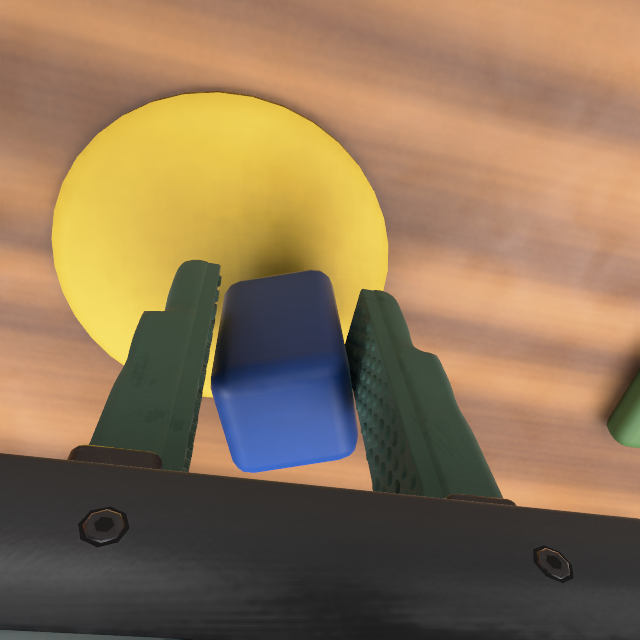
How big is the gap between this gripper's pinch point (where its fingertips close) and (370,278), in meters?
0.045

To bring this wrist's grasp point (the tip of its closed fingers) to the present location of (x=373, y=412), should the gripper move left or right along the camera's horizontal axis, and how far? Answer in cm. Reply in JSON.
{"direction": "right", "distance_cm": 2.1}

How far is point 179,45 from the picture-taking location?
15.2 cm

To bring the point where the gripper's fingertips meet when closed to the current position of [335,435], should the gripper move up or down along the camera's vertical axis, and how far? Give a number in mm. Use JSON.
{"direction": "down", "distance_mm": 32}

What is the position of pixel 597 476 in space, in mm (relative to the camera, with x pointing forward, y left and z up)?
(254, -128, -72)

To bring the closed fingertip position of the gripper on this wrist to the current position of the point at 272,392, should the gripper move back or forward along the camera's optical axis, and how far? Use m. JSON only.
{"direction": "back", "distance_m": 0.024}

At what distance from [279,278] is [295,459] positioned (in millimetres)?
55

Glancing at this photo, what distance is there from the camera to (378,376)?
0.122m

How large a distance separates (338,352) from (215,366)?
3.0cm

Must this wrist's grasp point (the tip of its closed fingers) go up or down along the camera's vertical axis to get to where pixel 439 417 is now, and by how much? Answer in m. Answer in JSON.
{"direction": "down", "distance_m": 0.022}

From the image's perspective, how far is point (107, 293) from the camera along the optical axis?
0.599ft

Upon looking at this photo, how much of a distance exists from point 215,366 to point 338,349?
3.0 cm

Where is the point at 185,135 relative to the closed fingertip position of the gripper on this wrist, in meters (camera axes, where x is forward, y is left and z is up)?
(0.006, 0.029, 0.050)

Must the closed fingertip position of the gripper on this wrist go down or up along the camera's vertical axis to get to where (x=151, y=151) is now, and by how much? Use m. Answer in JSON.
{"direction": "up", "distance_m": 0.046}

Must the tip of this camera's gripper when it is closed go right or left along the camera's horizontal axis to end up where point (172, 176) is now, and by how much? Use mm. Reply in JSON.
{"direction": "left", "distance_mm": 35}

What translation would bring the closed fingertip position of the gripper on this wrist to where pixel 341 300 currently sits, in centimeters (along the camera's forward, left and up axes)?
(3.8, -1.7, 0.3)

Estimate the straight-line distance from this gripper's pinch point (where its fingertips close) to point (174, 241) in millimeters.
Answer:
48

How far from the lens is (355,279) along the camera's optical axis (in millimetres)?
186

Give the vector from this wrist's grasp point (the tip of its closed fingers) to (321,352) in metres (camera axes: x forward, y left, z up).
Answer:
(-0.023, -0.010, -0.011)

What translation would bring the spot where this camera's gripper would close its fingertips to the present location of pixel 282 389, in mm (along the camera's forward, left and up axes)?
(-24, -1, -20)
